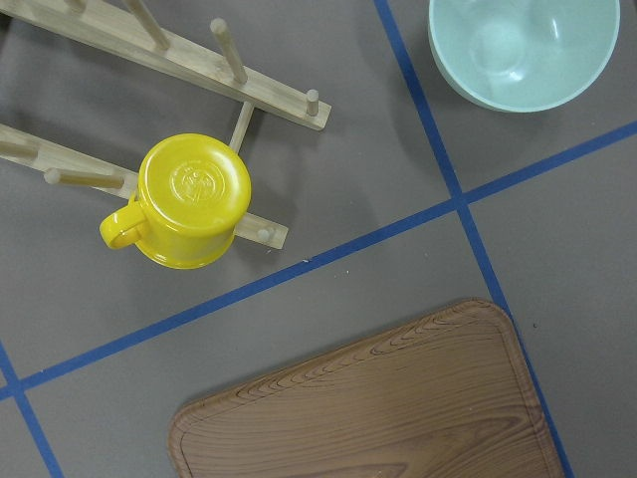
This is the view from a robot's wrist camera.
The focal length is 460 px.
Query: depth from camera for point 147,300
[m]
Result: 0.383 metres
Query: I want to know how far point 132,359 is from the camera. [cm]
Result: 38.6 centimetres
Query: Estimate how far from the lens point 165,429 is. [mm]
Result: 389 millimetres
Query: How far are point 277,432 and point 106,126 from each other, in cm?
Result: 28.4 centimetres
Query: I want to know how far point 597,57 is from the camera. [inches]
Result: 12.9 inches
